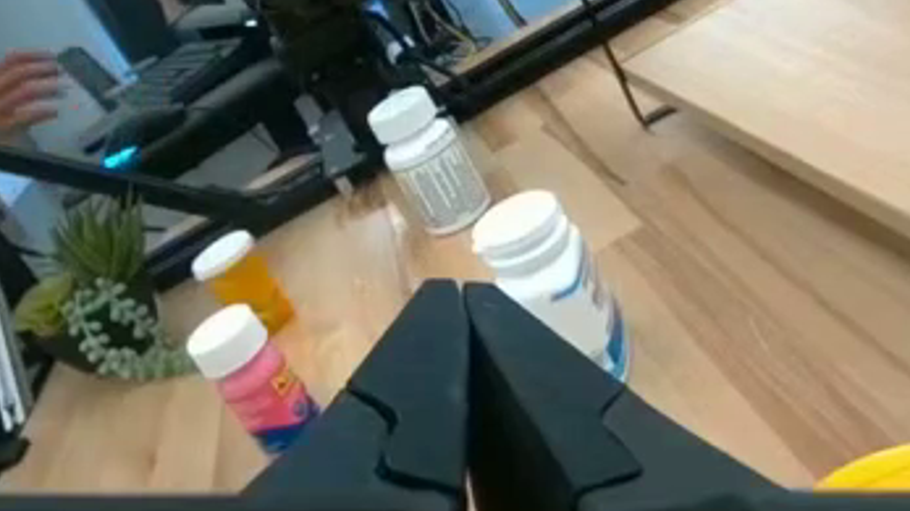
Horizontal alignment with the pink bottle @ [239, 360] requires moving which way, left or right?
Going by the photo, left.
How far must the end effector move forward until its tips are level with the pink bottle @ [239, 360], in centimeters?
Around 26.9 cm to go.
